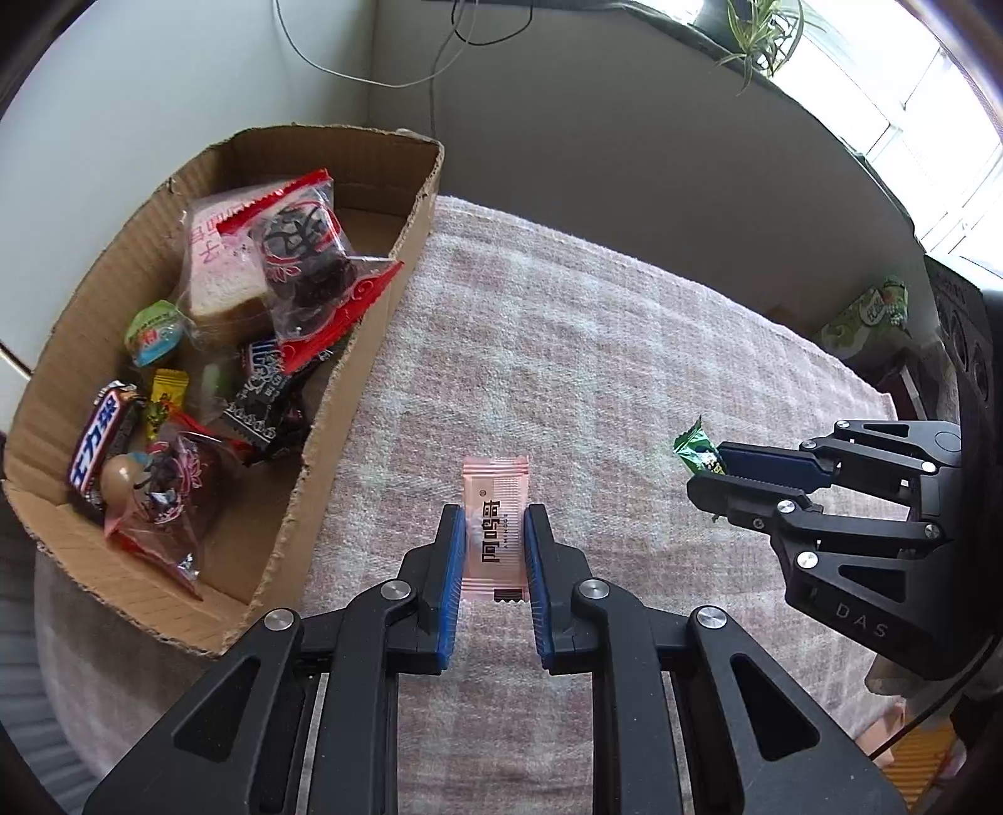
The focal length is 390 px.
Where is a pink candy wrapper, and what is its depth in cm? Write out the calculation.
Location: (496, 485)
Opposite edges: (495, 458), (495, 600)
Size in pixels = 600 - 458 = 142 px
Actual size ≈ 4.5 cm
Depth = focal length · actual size / size in pixels = 390 · 4.5 / 142 = 12.4 cm
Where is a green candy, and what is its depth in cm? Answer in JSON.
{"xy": [694, 448], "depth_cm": 15.3}
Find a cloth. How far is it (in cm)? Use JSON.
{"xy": [527, 338], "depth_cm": 21.0}
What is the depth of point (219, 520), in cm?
13.4
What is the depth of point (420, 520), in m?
0.162
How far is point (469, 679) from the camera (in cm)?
13.5
